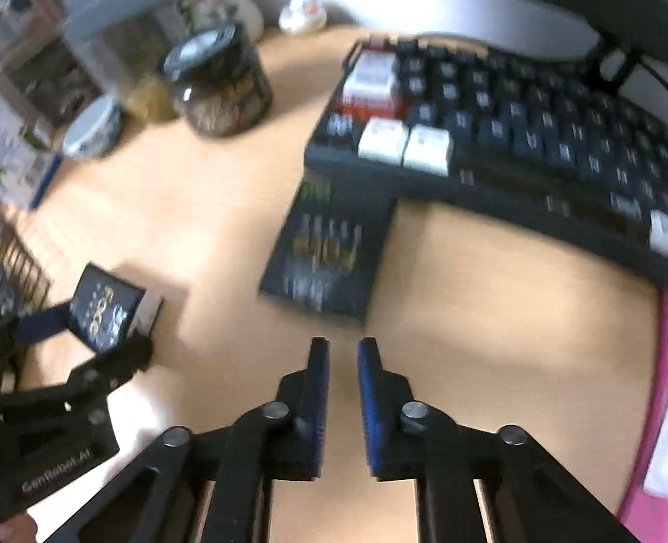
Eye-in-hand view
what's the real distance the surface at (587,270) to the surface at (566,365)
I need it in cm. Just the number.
5.1
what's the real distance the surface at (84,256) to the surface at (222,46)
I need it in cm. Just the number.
17.5
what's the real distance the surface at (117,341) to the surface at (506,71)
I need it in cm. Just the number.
25.6
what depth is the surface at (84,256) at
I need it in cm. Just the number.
18.7
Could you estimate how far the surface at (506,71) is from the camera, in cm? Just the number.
13.9
